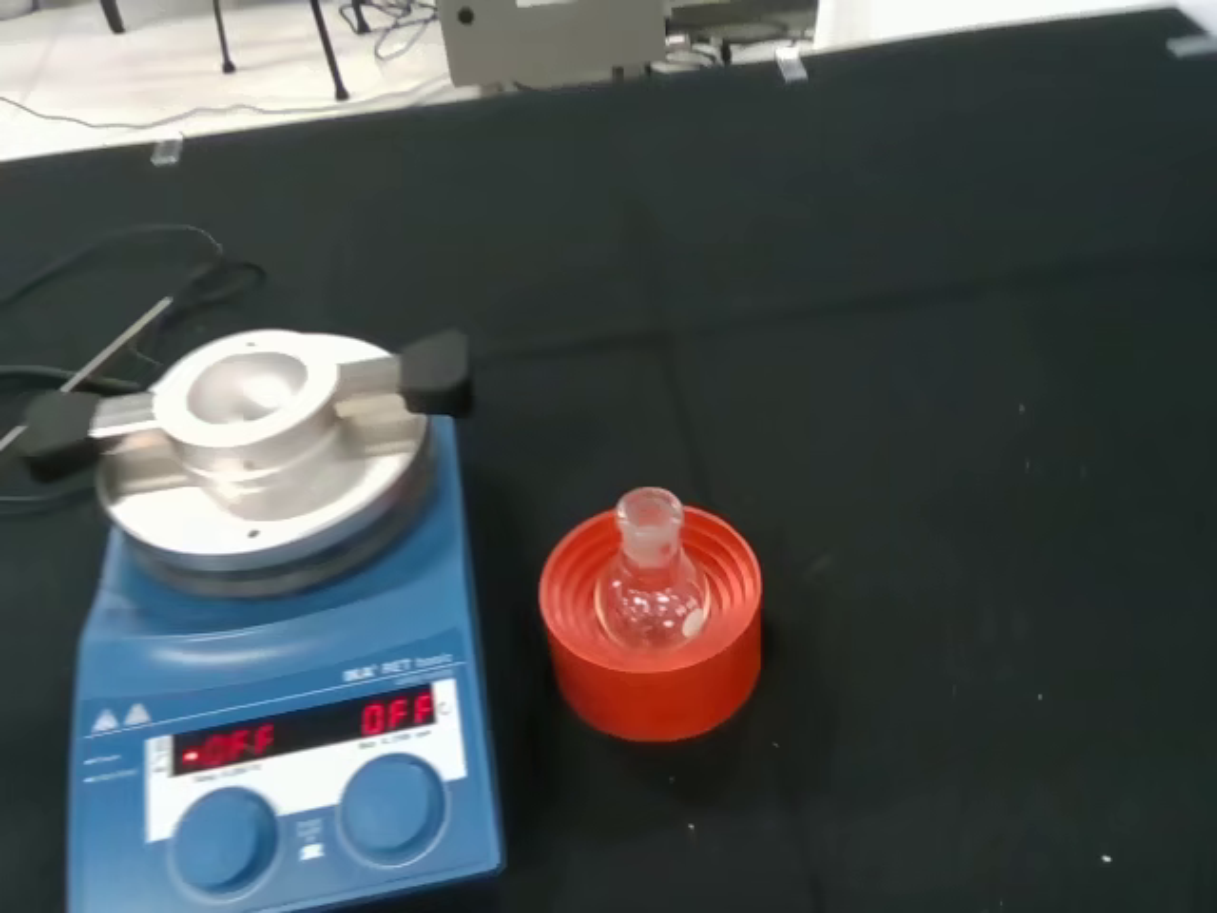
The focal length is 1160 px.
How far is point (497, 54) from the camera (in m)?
2.278
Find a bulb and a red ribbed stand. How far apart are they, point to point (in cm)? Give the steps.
Bulb: at (653, 598), depth ≈ 48.2 cm
Red ribbed stand: at (639, 695), depth ≈ 47.0 cm
Difference in the image plane ≈ 3.8 cm
Depth difference = 48.2 − 47.0 = 1.2 cm
Straight-line distance = √(difference in the image plane² + depth difference²) = √(3.8² + 1.2²) = 4.0 cm
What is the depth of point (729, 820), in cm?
46.3
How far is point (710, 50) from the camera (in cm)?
263.3
